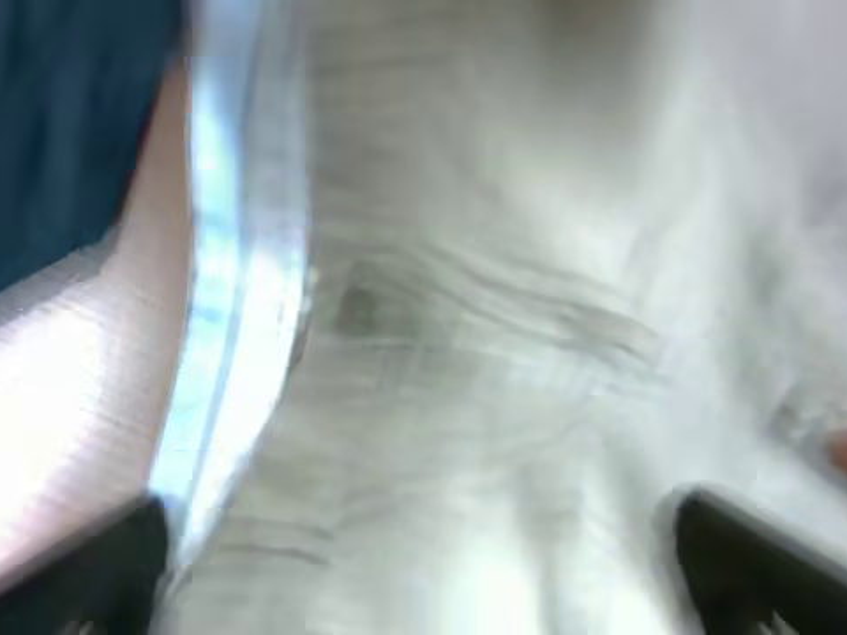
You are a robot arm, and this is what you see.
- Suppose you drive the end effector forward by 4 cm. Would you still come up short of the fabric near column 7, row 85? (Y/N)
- Y
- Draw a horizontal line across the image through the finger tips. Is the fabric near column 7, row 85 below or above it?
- above
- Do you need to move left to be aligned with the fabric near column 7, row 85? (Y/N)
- Y
